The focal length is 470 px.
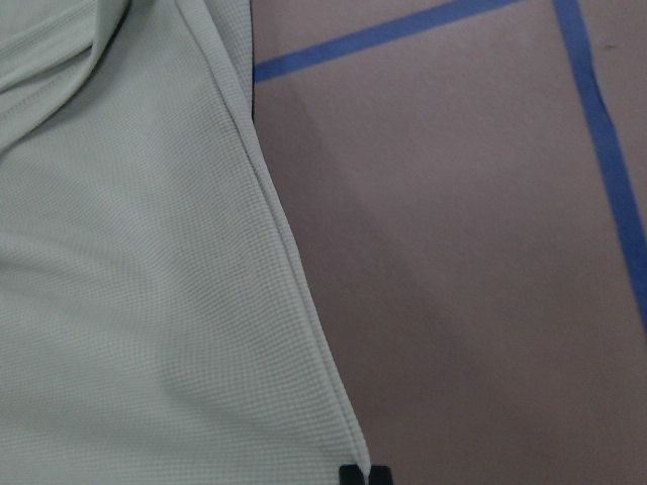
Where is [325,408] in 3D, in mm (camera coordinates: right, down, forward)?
(0, 62, 173)

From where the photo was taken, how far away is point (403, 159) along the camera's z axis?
0.216 meters

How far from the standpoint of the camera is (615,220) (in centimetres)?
19.2

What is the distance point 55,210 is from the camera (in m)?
0.249

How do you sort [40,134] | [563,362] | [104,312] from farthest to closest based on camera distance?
[40,134]
[104,312]
[563,362]

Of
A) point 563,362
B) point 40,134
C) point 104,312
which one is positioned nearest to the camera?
point 563,362

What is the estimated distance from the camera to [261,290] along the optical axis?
0.200 meters

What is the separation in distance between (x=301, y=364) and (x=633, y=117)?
17.1cm

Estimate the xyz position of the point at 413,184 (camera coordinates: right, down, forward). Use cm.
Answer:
(4.1, -2.6, 21.3)

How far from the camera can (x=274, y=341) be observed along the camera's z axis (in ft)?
0.632

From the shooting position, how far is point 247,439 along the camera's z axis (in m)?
0.192

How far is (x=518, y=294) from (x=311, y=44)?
0.503ft

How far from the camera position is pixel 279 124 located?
0.232m

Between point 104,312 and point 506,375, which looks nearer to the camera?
point 506,375

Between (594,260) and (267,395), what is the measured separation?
0.476 feet

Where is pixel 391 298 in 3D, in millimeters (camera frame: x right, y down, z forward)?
(30, 26, 210)

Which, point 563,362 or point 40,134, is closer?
point 563,362

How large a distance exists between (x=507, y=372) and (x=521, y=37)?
0.147m

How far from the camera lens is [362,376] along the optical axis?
0.209 metres

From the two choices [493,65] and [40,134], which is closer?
[493,65]

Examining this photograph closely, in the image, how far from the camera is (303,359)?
0.599ft

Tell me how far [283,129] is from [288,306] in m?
0.092

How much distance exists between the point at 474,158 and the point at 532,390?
10.2cm
